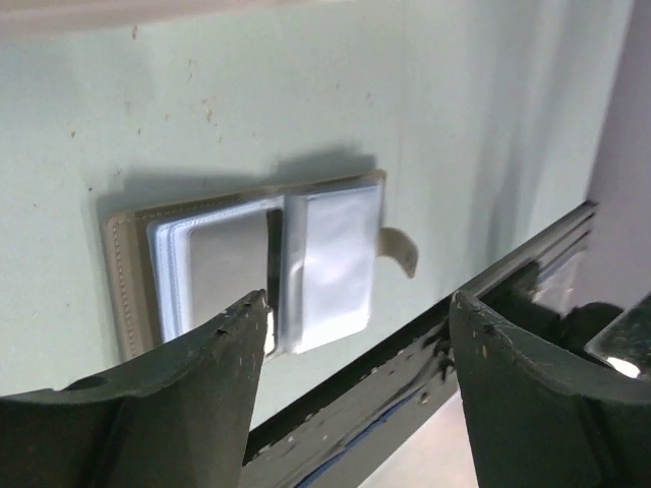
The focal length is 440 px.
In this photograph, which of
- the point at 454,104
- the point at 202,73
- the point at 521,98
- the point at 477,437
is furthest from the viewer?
the point at 521,98

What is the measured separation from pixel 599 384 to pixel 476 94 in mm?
298

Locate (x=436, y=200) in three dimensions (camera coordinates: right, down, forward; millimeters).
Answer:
(86, -33, 331)

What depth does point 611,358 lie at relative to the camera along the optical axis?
16.5 centimetres

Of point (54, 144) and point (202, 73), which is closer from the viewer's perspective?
point (54, 144)

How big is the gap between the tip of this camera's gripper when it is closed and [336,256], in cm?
9.9

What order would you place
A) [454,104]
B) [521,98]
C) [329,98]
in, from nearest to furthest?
[329,98] < [454,104] < [521,98]

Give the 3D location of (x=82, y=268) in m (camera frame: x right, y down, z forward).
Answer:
(-0.092, 0.010, 0.174)

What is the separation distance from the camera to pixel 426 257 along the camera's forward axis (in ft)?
1.14

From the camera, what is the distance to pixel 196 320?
0.651ft

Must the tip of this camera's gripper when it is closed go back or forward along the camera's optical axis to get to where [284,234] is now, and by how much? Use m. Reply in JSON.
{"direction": "forward", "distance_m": 0.077}

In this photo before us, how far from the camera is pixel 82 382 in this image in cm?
7.9

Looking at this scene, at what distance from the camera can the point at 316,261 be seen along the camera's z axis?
0.788 ft

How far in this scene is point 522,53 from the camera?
1.151ft

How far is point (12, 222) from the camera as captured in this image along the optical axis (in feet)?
0.51

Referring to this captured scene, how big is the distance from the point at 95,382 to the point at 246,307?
5.2 centimetres

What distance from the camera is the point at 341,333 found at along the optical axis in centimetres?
27.2

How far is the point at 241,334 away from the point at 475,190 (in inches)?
11.88

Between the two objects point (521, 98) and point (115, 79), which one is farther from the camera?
point (521, 98)

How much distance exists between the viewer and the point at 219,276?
0.658 feet

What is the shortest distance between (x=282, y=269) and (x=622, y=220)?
609mm

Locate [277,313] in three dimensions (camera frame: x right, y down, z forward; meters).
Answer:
(-0.026, 0.038, 0.241)

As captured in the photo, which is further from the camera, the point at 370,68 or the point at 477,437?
the point at 370,68

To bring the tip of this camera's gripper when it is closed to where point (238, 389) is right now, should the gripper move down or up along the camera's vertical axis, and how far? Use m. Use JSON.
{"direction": "down", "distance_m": 0.018}

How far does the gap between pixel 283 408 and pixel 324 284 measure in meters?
0.09

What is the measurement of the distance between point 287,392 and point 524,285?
1.161 feet

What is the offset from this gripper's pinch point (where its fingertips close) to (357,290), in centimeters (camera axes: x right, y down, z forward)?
(0.9, 0.9, 11.9)
